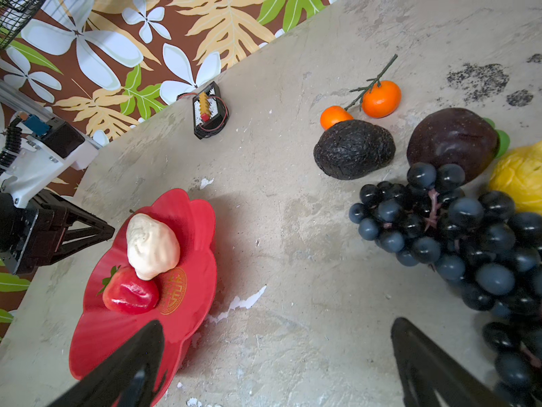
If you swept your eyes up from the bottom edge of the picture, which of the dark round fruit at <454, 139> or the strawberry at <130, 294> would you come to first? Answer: The strawberry.
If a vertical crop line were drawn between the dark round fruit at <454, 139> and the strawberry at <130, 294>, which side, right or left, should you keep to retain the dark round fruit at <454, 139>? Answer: Right.
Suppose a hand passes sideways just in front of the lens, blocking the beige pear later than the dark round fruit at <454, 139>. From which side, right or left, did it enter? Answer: Right.
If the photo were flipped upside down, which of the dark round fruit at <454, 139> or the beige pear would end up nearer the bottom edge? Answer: The dark round fruit.
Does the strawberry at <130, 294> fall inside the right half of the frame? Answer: No.
